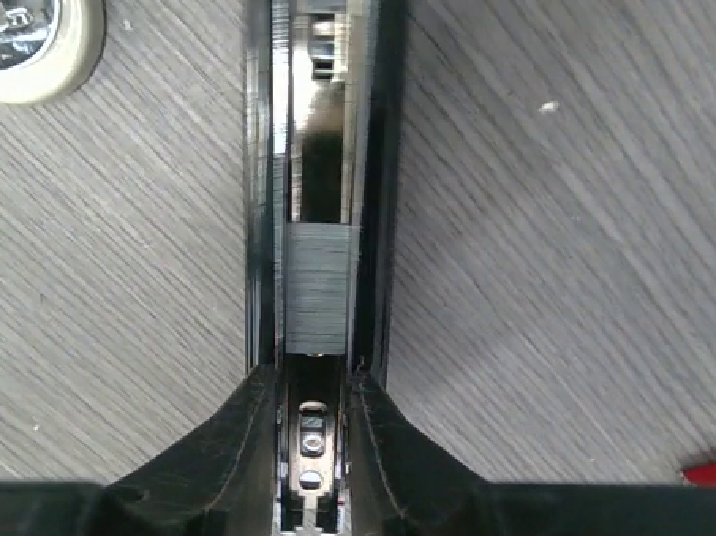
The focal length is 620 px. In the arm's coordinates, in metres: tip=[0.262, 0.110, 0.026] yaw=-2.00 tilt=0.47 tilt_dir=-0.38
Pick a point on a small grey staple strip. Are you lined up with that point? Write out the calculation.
Small grey staple strip: at (318, 247)
Spot straight below the gripper: (311, 380)
Offset right in the image ≈ 0.002 m
Offset up in the image ≈ 0.036 m
Image right, in the arm's axes = (cos(yaw), sin(yaw)) = (cos(-2.00), sin(-2.00)) = (-0.416, -0.909)
Image up, in the arm's axes = (-sin(yaw), cos(yaw)) = (0.909, -0.416)
Move = offset right × image right + offset up × image up = 0.002 × (-0.416, -0.909) + 0.036 × (0.909, -0.416) = (0.032, -0.017) m
New position = tip + move = (0.262, 0.110) + (0.032, -0.017) = (0.294, 0.093) m
Distance to move = √(0.032² + (-0.017)²) = 0.036 m
Lined up (within 0.02 m)? 0.036 ≥ 0.02, so no
